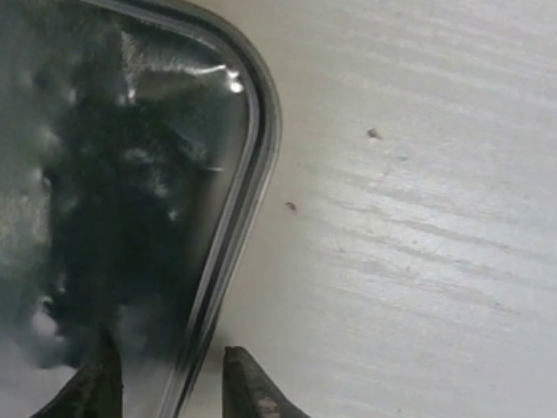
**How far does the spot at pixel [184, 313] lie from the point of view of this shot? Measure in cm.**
It's roughly 14.5 cm from the lens.

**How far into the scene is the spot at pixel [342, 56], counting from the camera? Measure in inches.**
The depth is 5.1 in.

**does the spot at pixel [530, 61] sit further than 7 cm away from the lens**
Yes

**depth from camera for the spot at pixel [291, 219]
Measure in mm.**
140 mm from the camera.

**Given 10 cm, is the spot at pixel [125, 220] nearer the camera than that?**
No

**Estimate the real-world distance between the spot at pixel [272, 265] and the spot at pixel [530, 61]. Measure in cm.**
I get 6.0 cm.

